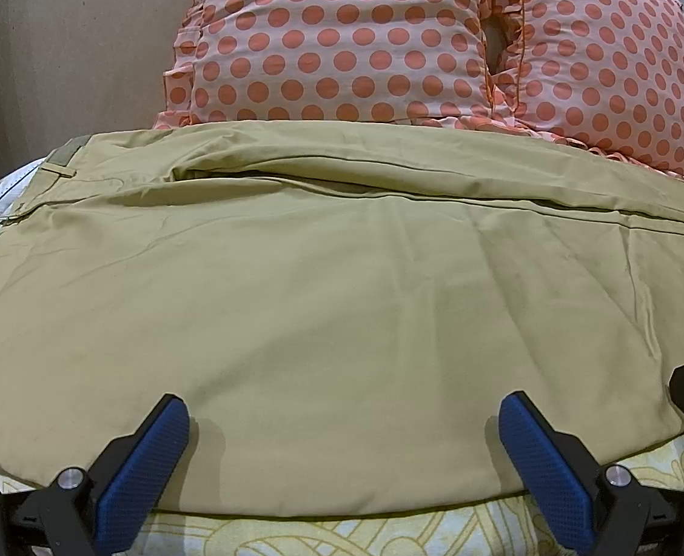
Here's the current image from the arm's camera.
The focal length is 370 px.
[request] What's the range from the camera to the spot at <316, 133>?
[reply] It's roughly 38.2 centimetres from the lens.
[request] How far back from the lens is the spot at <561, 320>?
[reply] Its depth is about 14.5 centimetres.
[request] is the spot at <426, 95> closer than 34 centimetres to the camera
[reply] no
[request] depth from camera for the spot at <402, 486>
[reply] Estimated at 9.1 centimetres.
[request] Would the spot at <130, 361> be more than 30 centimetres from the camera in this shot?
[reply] no
